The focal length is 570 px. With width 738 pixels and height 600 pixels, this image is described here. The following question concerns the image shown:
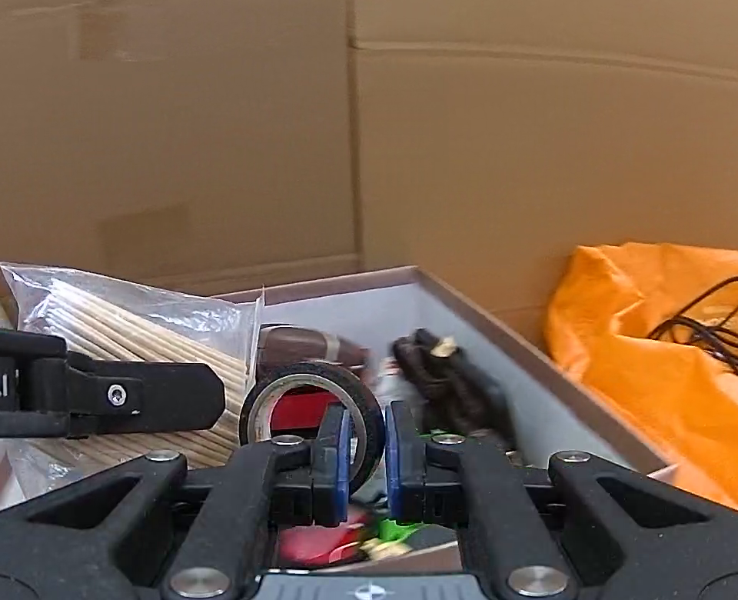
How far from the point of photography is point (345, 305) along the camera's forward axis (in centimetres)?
44.9

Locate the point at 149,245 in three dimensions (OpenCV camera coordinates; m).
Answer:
(-0.164, -0.040, 0.406)

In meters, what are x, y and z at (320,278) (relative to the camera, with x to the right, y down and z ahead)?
(-0.038, -0.017, 0.449)

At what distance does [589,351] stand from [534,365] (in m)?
0.164

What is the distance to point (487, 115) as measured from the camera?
43.5cm

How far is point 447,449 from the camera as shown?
10.2 centimetres

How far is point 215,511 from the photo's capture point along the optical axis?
7.3cm

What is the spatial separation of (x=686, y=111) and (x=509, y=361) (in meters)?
0.353

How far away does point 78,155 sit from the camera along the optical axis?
371 mm

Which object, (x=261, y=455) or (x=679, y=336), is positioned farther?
(x=679, y=336)

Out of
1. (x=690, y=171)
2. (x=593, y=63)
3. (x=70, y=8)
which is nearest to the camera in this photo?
(x=70, y=8)

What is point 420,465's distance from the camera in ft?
0.332

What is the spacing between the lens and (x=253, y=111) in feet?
1.301

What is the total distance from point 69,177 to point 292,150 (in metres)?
0.169

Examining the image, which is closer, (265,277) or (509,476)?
(509,476)

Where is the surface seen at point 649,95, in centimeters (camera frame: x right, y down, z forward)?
(25.9, -18.5, 45.9)

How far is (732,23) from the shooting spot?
459 millimetres

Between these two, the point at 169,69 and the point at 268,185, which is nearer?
the point at 169,69

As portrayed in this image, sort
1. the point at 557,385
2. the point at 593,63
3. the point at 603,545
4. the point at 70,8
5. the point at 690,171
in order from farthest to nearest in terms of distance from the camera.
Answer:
the point at 690,171, the point at 593,63, the point at 70,8, the point at 557,385, the point at 603,545

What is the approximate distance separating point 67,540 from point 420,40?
1.389 feet

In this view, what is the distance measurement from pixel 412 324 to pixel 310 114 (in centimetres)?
18.4

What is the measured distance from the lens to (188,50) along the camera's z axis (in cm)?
37.0

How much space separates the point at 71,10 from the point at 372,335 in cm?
34.3
